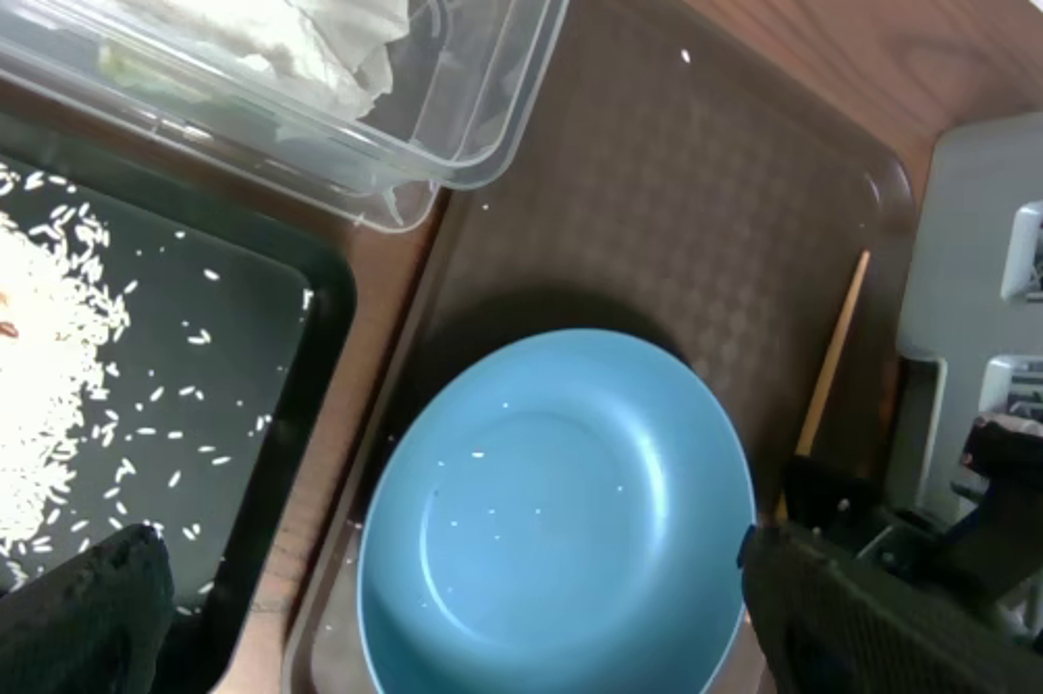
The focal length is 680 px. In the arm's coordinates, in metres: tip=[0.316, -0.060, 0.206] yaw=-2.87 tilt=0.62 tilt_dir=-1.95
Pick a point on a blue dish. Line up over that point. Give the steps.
Blue dish: at (559, 520)
Going straight down, the gripper lands at: (256, 408)
Offset right in the picture ≈ 0.147 m
Offset up in the picture ≈ -0.060 m
Picture right, in the arm's axes = (cos(yaw), sin(yaw)) = (cos(-2.87), sin(-2.87)) = (-0.963, -0.268)
Picture up, in the arm's axes = (-sin(yaw), cos(yaw)) = (0.268, -0.963)
Move = offset right * picture right + offset up * picture up = 0.147 * (-0.963, -0.268) + (-0.060) * (0.268, -0.963) = (-0.158, 0.018) m
New position = tip + move = (0.316, -0.060) + (-0.158, 0.018) = (0.158, -0.042) m
Distance to move = sqrt((-0.158)^2 + 0.018^2) = 0.159 m
Lined up before moving (within 0.02 m)? 0.159 >= 0.02, so no
